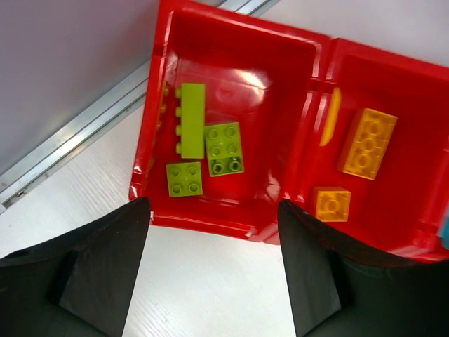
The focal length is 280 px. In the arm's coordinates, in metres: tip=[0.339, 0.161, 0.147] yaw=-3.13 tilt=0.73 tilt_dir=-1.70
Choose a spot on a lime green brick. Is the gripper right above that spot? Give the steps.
Lime green brick: pixel (184, 179)
Spot straight below the gripper: (201, 172)
Error right in the picture ~ -0.016 m
Error up in the picture ~ -0.007 m
Picture right, in the arm's axes = (cos(yaw), sin(yaw)) = (cos(-3.13), sin(-3.13)) = (-1.000, -0.012)
Picture up, in the arm's axes = (-sin(yaw), cos(yaw)) = (0.012, -1.000)
Move = error right * picture right + error up * picture up = -0.016 * (-1.000, -0.012) + (-0.007) * (0.012, -1.000) = (0.016, 0.007) m
Goal = tip + move = (0.339, 0.161) + (0.016, 0.007) = (0.355, 0.168) m
Length of the move = sqrt(0.016**2 + 0.007**2) = 0.017 m
Lined up (within 0.02 m)? 0.017 < 0.02, so yes
